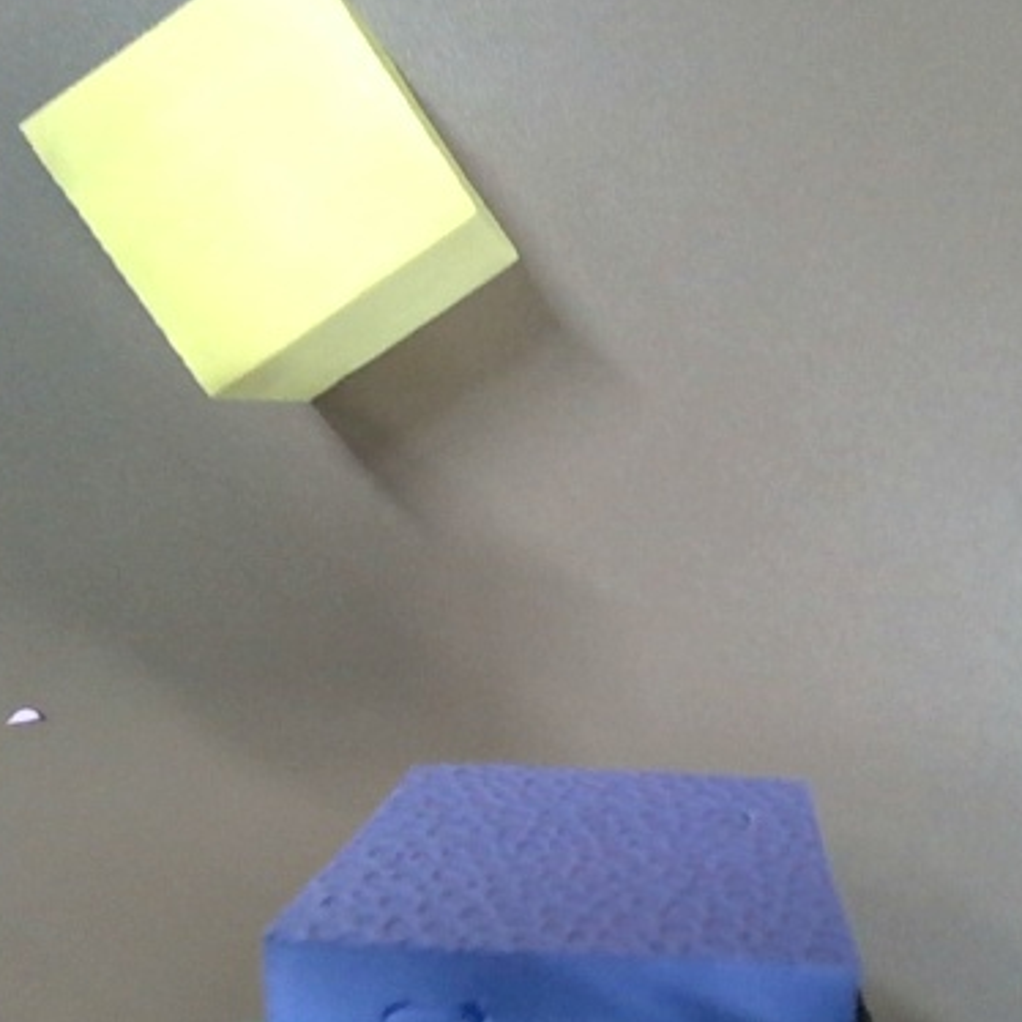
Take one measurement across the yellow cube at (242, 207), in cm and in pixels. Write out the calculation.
Actual span ≈ 6.2 cm
Edges: (132, 286), (408, 90)
Apparent span = √((408 - 132)² + (286 - 90)²) = 339 px
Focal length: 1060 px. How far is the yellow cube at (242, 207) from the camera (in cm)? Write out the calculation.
Distance = focal length · actual span / apparent span = 1060 · 6.2 / 339 = 19.4 cm
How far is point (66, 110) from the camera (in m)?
0.189
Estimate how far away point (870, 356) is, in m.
0.258
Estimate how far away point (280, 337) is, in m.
0.196
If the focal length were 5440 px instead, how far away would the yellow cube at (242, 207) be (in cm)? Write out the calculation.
Distance = focal length · actual span / apparent span = 5440 · 6.2 / 339 = 99.5 cm
